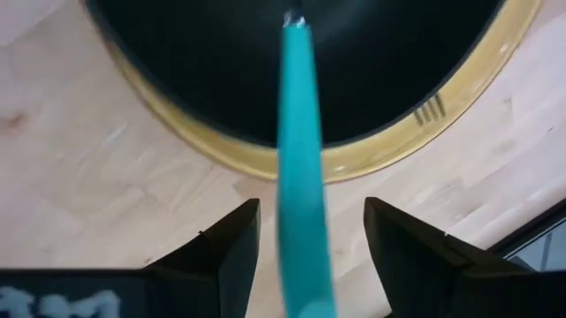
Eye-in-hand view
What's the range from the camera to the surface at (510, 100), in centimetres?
About 26.8 centimeters
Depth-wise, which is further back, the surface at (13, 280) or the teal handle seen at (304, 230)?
The teal handle seen at (304, 230)
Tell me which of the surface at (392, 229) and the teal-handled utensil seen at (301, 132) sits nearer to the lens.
The surface at (392, 229)
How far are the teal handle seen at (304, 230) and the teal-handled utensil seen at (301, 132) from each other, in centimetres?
About 3.5 centimeters
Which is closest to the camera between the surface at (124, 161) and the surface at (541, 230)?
The surface at (124, 161)
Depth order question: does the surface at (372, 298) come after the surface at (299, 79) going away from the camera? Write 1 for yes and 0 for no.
1
